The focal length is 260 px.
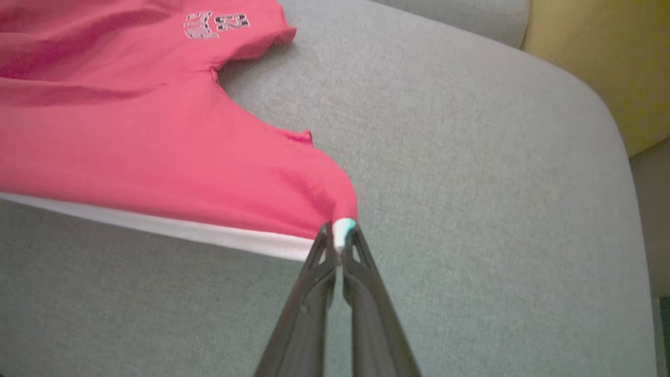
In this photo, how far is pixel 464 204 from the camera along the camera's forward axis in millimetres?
241

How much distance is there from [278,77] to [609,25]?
472mm

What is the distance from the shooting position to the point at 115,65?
0.236 meters

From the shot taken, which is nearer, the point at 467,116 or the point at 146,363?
the point at 146,363

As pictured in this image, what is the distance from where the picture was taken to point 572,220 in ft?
0.835

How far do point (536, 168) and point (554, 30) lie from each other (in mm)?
310

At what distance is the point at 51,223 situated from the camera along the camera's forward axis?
7.37 inches

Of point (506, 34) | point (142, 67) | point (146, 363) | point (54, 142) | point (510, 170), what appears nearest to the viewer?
point (146, 363)

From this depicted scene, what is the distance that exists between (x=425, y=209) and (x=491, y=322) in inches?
4.08

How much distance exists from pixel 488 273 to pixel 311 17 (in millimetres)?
350

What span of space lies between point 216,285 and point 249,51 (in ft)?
0.734

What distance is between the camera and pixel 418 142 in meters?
0.267

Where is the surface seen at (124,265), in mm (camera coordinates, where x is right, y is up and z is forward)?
(-151, -55, 181)

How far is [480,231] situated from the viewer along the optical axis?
0.230 m

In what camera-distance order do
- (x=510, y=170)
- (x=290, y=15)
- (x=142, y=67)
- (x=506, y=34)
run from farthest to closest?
(x=506, y=34) → (x=290, y=15) → (x=510, y=170) → (x=142, y=67)

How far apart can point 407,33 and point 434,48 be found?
40 millimetres

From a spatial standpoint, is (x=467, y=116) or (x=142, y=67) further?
(x=467, y=116)

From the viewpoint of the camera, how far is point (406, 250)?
211 millimetres

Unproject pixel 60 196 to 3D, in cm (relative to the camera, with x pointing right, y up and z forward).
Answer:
(-18.4, -0.5, 17.0)

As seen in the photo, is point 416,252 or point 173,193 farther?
point 416,252

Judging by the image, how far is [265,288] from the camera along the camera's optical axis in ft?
0.603

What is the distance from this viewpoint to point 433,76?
31.5 cm

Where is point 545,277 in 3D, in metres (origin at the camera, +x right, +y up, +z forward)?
(0.186, -0.078, 0.221)
